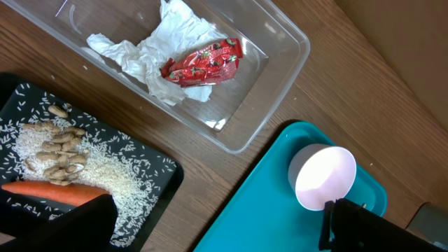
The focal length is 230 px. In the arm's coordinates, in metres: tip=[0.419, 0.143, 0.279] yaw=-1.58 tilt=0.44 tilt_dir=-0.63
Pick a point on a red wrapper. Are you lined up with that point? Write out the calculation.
Red wrapper: at (207, 67)
Going straight down, the gripper lands at: (178, 130)
Error right in the picture: about 0.036 m
Error up in the picture: about 0.091 m
Picture right, in the arm's axes = (cos(yaw), sin(yaw)) = (cos(-1.58), sin(-1.58)) = (-0.009, -1.000)
Picture up, in the arm's axes = (-sin(yaw), cos(yaw)) = (1.000, -0.009)
Move = error right * picture right + error up * picture up = 0.036 * (-0.009, -1.000) + 0.091 * (1.000, -0.009) = (0.091, -0.037) m
Target = tip + move = (0.419, 0.143) + (0.091, -0.037) = (0.510, 0.106) m
Length of the move = sqrt(0.091^2 + (-0.037)^2) = 0.098 m
Lined up (within 0.02 m)? 0.098 >= 0.02, so no
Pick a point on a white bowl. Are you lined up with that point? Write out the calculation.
White bowl: at (323, 165)
Going straight down, the gripper lands at: (178, 130)
Error right in the picture: about 0.255 m
Error up in the picture: about -0.068 m
Picture right, in the arm's axes = (cos(yaw), sin(yaw)) = (cos(-1.58), sin(-1.58)) = (-0.009, -1.000)
Picture up, in the arm's axes = (-sin(yaw), cos(yaw)) = (1.000, -0.009)
Move = error right * picture right + error up * picture up = 0.255 * (-0.009, -1.000) + (-0.068) * (1.000, -0.009) = (-0.070, -0.254) m
Target = tip + move = (0.419, 0.143) + (-0.070, -0.254) = (0.349, -0.111) m
Length of the move = sqrt((-0.070)^2 + (-0.254)^2) = 0.263 m
Lined up (within 0.02 m)? 0.263 >= 0.02, so no
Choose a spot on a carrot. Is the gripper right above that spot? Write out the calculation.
Carrot: at (73, 194)
Going straight down, the gripper lands at: (178, 130)
Error right in the picture: about -0.149 m
Error up in the picture: about -0.087 m
Picture right, in the arm's axes = (cos(yaw), sin(yaw)) = (cos(-1.58), sin(-1.58)) = (-0.009, -1.000)
Picture up, in the arm's axes = (-sin(yaw), cos(yaw)) = (1.000, -0.009)
Move = error right * picture right + error up * picture up = -0.149 * (-0.009, -1.000) + (-0.087) * (1.000, -0.009) = (-0.086, 0.150) m
Target = tip + move = (0.419, 0.143) + (-0.086, 0.150) = (0.333, 0.293) m
Length of the move = sqrt((-0.086)^2 + 0.150^2) = 0.173 m
Lined up (within 0.02 m)? 0.173 >= 0.02, so no
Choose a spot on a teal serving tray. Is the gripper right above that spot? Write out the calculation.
Teal serving tray: at (263, 222)
Going straight down, the gripper lands at: (178, 130)
Error right in the picture: about 0.154 m
Error up in the picture: about -0.179 m
Picture right, in the arm's axes = (cos(yaw), sin(yaw)) = (cos(-1.58), sin(-1.58)) = (-0.009, -1.000)
Picture up, in the arm's axes = (-sin(yaw), cos(yaw)) = (1.000, -0.009)
Move = error right * picture right + error up * picture up = 0.154 * (-0.009, -1.000) + (-0.179) * (1.000, -0.009) = (-0.180, -0.152) m
Target = tip + move = (0.419, 0.143) + (-0.180, -0.152) = (0.239, -0.009) m
Length of the move = sqrt((-0.180)^2 + (-0.152)^2) = 0.236 m
Lined up (within 0.02 m)? 0.236 >= 0.02, so no
